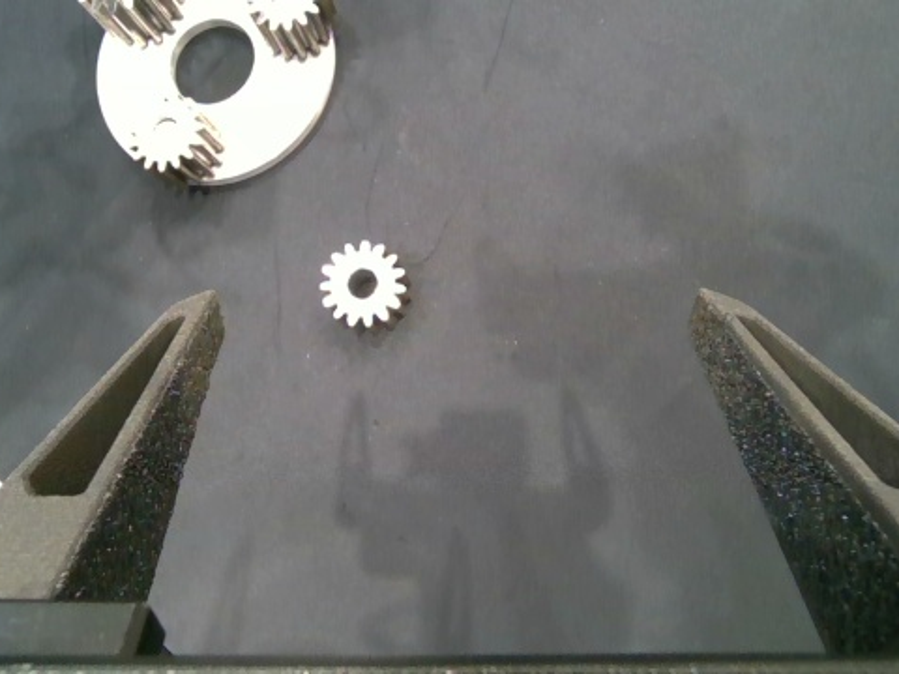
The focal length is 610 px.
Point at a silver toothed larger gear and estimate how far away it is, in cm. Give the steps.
Pixel: (364, 287)
Endpoints: (321, 283), (403, 283)
Apparent size = 403 - 321 = 82 px
Actual size ≈ 4.0 cm
Distance = focal length * actual size / apparent size = 610 * 4.0 / 82 = 29.8 cm
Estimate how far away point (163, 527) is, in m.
0.097
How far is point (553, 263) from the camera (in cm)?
30.5
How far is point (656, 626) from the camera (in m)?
0.280
